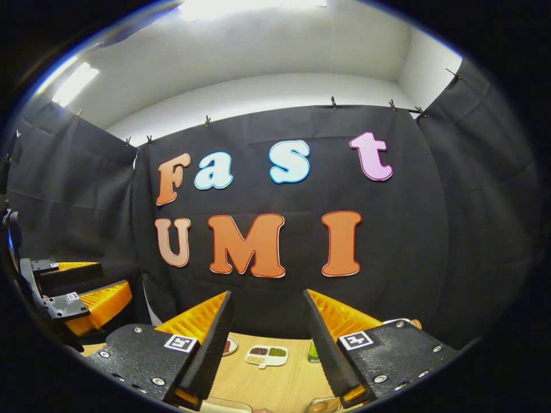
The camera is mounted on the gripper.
Question: Which has the larger depth value, pixel (411, 275) or pixel (237, 135)?
Answer: pixel (237, 135)

Question: Which has the larger depth value, pixel (276, 283) or pixel (180, 116)?
Answer: pixel (180, 116)

Question: Compute the norm of the vector from pixel (198, 274) to pixel (188, 182). (Unit: centimeters) No need to be exact.
Answer: 55

Question: What's the z-distance of pixel (198, 274) from the camera in centimeters? No need to be exact.
Answer: 80

Question: What is the distance between the camera and pixel (188, 182) in centimeters? No need to be exact.
Answer: 89

Question: What's the camera depth reading for pixel (109, 241) in centimeters? No need to be exact.
Answer: 76

